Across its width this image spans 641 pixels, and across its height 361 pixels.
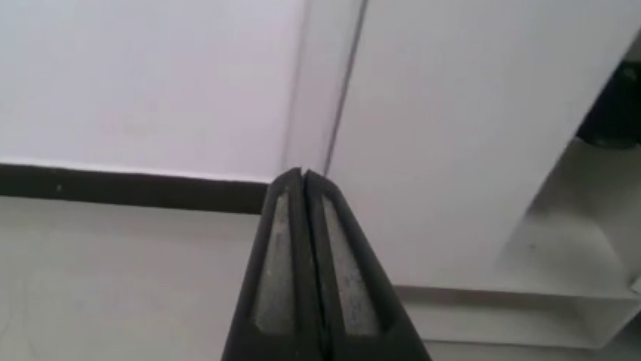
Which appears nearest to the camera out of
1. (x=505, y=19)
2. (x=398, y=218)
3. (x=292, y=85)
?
(x=505, y=19)

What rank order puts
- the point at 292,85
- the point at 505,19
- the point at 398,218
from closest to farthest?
the point at 505,19 → the point at 398,218 → the point at 292,85

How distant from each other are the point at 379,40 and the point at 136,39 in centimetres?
42.9

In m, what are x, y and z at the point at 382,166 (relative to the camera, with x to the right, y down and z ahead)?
(0.067, -0.015, 0.553)

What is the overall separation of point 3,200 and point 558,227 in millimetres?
977

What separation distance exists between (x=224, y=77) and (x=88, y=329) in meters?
0.446

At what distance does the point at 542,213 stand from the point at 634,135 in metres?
0.243

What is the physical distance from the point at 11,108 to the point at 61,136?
89 millimetres

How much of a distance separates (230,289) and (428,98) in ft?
1.521

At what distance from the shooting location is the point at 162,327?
27.95 inches

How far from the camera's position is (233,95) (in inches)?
31.04

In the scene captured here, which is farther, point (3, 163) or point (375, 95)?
point (3, 163)

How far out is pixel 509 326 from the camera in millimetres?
849

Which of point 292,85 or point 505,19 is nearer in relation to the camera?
point 505,19

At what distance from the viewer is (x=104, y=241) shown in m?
0.799

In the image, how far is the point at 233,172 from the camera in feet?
2.878

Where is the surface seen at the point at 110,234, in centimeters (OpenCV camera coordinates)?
(-37.6, 9.6, 81.5)

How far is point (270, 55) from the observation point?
2.490 ft

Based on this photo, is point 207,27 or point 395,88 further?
point 207,27

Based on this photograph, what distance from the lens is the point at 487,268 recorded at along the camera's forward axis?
69.6cm

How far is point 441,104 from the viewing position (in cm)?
51.5

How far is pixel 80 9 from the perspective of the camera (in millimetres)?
680

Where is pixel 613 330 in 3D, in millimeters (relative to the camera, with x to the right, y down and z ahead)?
(479, 249, 833)
